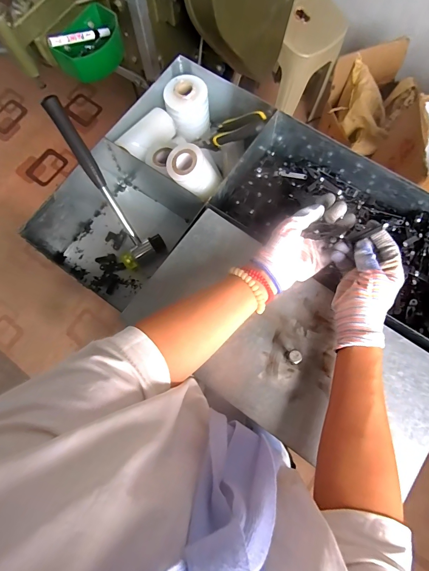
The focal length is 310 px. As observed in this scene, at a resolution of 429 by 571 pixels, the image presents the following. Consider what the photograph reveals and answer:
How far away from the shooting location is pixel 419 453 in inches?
14.79

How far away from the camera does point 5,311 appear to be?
1397mm

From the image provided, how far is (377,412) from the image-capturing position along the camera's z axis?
0.320 m

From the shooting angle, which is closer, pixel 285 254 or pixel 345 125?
pixel 285 254

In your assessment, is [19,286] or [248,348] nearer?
[248,348]

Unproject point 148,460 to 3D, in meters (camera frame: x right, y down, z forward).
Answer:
(-0.045, 0.119, 0.211)

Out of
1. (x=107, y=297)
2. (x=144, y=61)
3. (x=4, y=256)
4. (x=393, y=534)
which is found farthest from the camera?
(x=4, y=256)

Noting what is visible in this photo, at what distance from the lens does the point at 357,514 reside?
27.9 centimetres

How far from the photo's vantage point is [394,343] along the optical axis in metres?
0.407

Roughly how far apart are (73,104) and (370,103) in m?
1.405

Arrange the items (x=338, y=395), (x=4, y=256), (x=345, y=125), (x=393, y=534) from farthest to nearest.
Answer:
1. (x=4, y=256)
2. (x=345, y=125)
3. (x=338, y=395)
4. (x=393, y=534)

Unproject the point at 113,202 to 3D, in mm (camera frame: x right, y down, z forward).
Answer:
(-168, -138, 516)

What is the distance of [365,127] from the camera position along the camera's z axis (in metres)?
1.260

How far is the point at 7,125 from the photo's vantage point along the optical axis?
1.536m

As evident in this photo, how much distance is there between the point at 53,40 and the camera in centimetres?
58.6

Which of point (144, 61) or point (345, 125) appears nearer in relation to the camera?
point (144, 61)

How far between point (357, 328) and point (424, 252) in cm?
24.8

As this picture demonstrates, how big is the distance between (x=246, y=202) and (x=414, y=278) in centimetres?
29.6

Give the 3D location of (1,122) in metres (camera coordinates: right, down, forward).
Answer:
(-1.050, -0.804, 1.537)

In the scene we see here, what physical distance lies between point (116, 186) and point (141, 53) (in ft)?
1.179

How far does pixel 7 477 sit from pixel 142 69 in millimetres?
884

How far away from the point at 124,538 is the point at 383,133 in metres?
1.434

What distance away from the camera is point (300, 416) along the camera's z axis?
388 mm
